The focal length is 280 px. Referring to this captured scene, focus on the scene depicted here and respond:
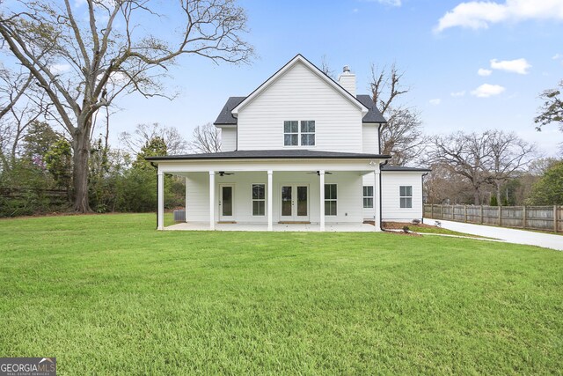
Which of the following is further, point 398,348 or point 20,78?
point 20,78

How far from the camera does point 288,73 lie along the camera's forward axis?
1500 centimetres

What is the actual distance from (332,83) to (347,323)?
535 inches

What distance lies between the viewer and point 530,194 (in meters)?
22.5

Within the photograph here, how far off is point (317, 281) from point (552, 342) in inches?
112

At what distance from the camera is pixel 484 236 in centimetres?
1184

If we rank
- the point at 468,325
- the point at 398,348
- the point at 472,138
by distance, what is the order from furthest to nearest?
1. the point at 472,138
2. the point at 468,325
3. the point at 398,348

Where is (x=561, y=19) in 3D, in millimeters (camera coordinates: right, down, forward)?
(14596, -8753, 14625)

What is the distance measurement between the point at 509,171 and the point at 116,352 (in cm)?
4299

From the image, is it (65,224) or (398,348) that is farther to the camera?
(65,224)

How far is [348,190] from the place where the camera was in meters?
15.1

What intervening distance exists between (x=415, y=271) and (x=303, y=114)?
11145 millimetres

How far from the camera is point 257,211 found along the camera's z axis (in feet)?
49.7

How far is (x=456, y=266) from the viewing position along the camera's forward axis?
5.80 metres

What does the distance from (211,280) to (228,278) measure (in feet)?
0.92

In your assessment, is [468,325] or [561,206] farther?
[561,206]

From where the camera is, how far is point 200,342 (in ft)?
9.29

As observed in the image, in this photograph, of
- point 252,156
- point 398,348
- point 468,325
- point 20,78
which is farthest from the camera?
point 20,78

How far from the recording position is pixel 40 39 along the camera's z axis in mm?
12062

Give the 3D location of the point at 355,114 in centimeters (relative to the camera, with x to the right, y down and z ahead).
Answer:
(396, -389, 1495)

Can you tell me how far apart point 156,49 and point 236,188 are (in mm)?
13349

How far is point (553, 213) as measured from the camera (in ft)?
46.6

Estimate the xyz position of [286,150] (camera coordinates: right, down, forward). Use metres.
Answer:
(0.25, -1.99, 14.79)
